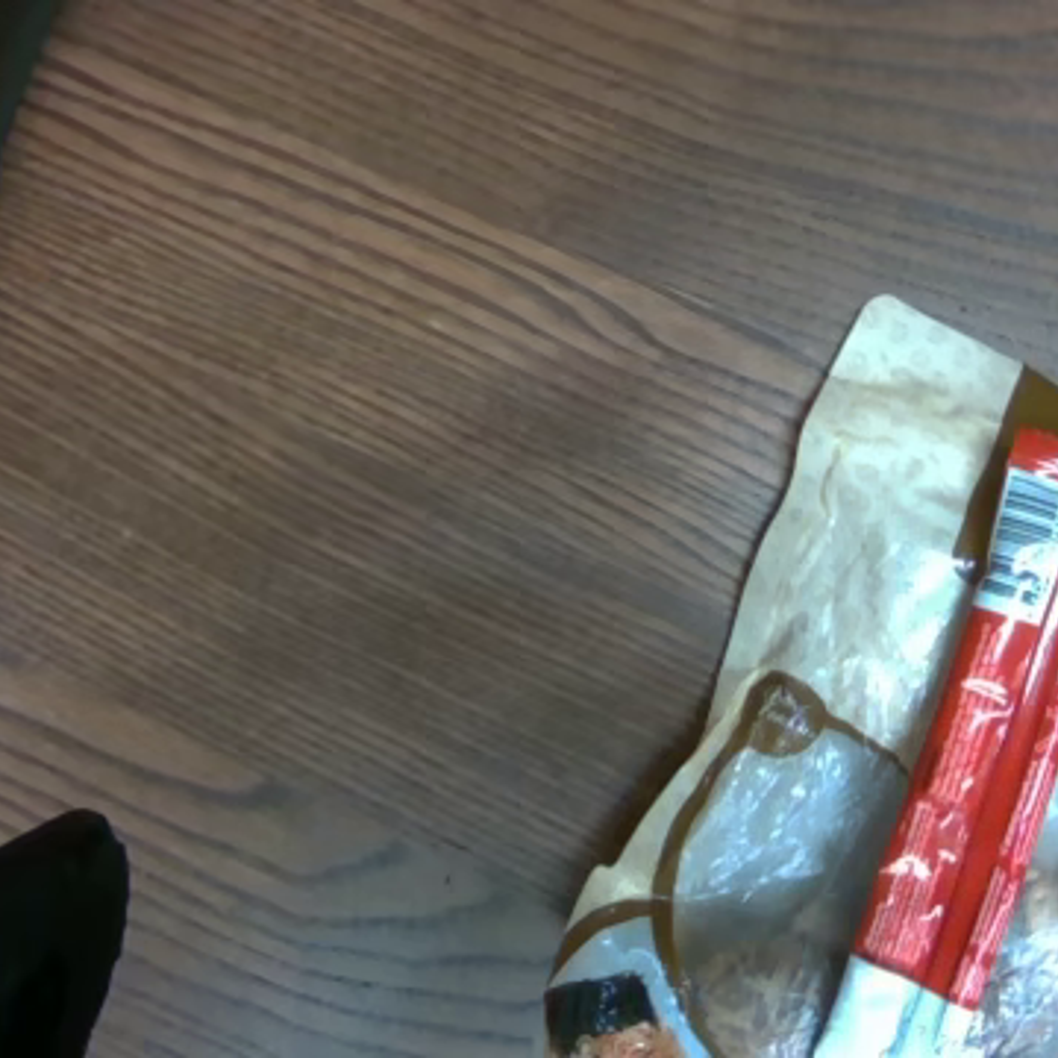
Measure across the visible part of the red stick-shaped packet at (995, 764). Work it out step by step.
Real size ≈ 2.7 cm
Edges: (926, 741), (1052, 783)
Size in pixels = √((1052 - 926)² + (783 - 741)²) = 133 px
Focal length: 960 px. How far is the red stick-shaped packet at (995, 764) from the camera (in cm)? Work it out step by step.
Depth = focal length × real size / size in pixels = 960 × 2.7 / 133 = 19.5 cm
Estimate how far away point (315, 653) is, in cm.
25.9
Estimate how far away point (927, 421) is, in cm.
24.2
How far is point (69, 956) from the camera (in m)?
0.084
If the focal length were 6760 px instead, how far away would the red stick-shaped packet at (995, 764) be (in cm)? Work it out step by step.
Depth = focal length × real size / size in pixels = 6760 × 2.7 / 133 = 137.2 cm
